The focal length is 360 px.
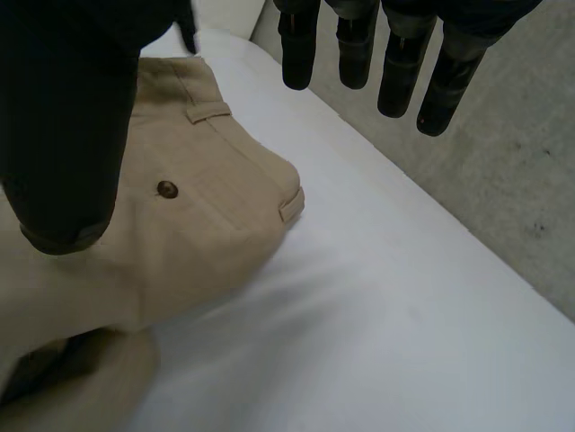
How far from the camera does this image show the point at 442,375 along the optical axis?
29.0 centimetres

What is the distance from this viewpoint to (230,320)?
9.15 inches

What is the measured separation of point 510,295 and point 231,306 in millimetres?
431

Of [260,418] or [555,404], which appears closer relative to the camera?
[260,418]

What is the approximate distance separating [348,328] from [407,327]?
7.2 centimetres

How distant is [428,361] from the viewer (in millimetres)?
295

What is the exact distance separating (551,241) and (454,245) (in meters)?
0.160

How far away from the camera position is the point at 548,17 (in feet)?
1.685

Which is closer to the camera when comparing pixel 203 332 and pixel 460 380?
pixel 203 332

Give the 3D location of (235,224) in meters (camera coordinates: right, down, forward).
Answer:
(-0.034, 0.008, 0.250)

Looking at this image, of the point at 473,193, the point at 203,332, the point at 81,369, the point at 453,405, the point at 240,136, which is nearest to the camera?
the point at 81,369

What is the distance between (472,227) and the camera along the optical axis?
0.612m

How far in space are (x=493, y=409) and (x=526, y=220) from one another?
37.4cm

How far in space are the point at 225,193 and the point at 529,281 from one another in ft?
1.775

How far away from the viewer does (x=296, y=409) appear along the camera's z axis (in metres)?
0.208

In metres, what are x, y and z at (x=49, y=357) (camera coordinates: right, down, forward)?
(-0.110, 0.068, 0.164)

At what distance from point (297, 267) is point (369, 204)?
8.15 inches

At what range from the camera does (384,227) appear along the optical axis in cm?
44.6

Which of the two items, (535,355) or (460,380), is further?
(535,355)

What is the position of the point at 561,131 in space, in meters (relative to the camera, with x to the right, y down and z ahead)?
(0.409, -0.120, 0.516)

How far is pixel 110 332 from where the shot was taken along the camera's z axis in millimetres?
181

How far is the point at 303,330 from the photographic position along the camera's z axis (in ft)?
0.834

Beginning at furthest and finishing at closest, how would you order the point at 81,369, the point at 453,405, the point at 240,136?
the point at 240,136 > the point at 453,405 > the point at 81,369
